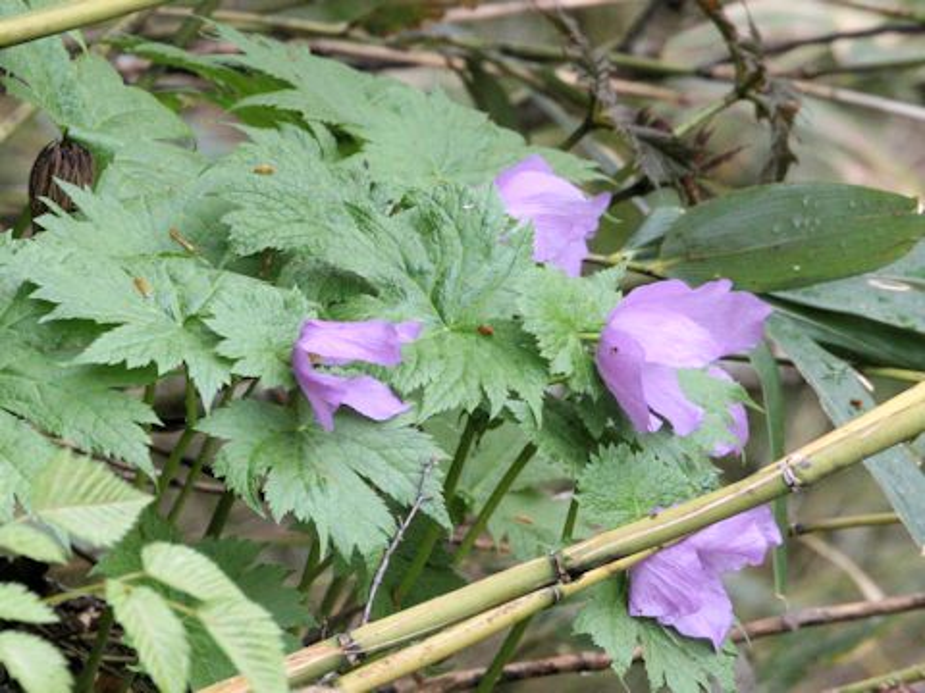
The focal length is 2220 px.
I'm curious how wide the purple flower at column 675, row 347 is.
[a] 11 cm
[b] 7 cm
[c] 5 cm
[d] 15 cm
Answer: b
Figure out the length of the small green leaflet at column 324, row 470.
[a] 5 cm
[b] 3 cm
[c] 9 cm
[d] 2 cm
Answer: c
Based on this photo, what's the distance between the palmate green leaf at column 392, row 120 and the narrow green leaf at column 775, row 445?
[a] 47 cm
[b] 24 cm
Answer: b
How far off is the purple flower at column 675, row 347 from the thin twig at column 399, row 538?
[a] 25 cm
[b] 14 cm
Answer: b
